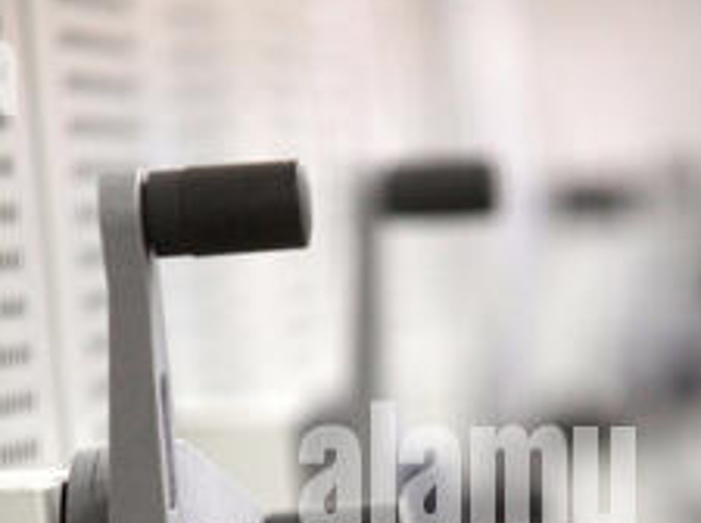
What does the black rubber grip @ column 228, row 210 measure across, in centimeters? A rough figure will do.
approximately 4 centimeters
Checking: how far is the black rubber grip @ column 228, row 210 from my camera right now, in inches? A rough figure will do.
approximately 51 inches
